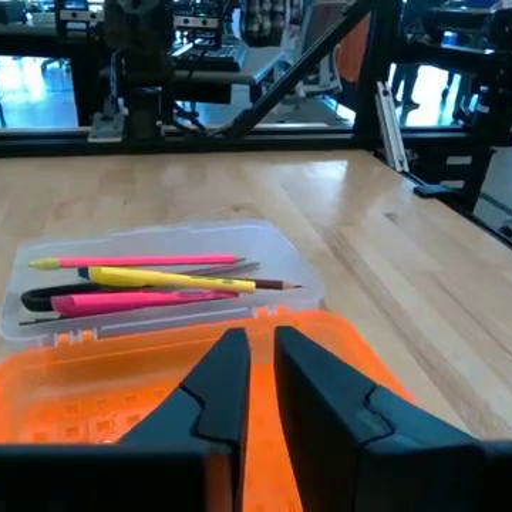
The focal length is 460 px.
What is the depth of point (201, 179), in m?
0.625
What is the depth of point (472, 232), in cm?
49.7
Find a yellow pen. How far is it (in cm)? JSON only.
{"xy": [111, 276], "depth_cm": 36.8}
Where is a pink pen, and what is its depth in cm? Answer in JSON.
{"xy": [83, 305], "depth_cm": 32.4}
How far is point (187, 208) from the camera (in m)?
0.538
